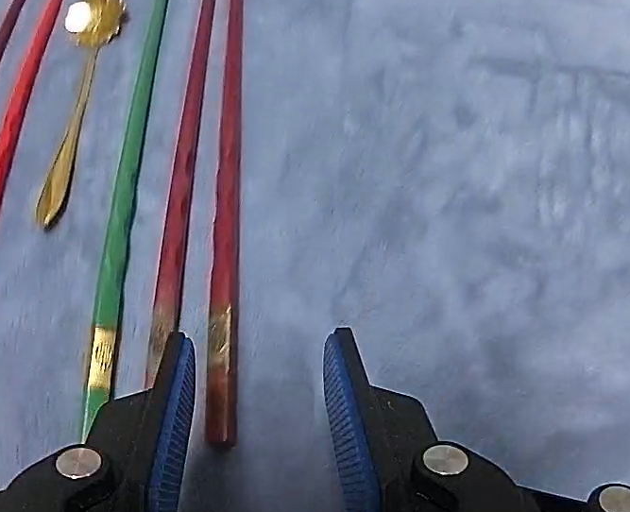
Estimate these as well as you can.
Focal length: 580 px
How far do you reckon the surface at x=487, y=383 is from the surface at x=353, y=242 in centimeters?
5.8
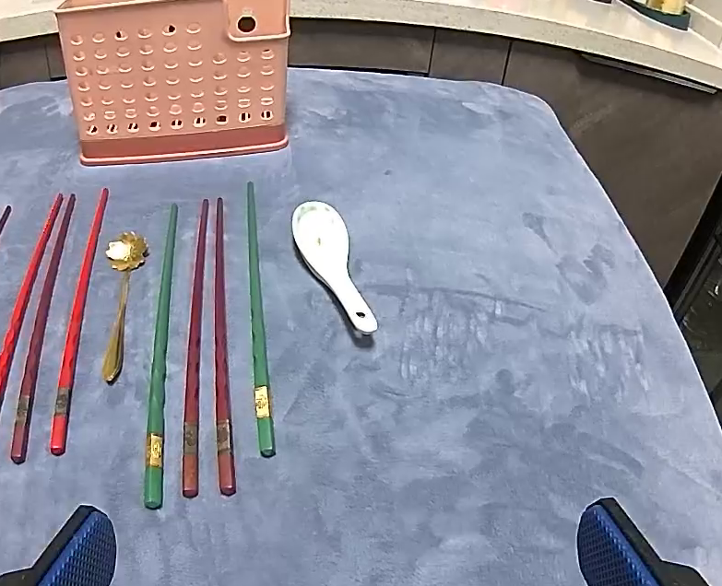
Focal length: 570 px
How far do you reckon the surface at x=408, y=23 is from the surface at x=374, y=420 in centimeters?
67.3
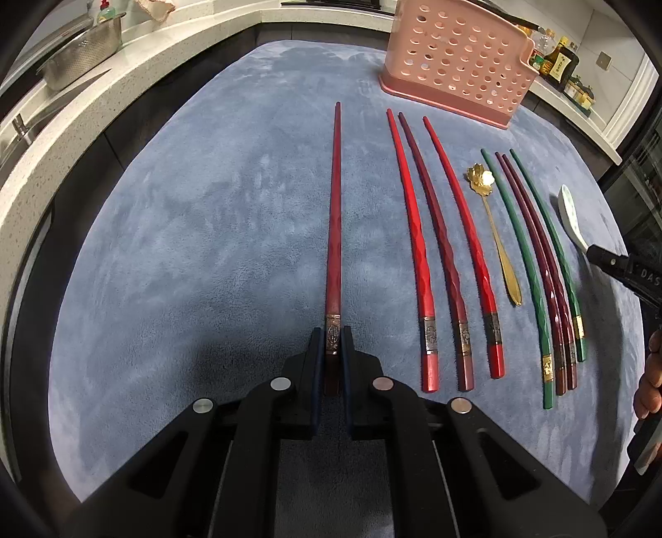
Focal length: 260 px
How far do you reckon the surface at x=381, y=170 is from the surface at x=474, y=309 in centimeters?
11.6
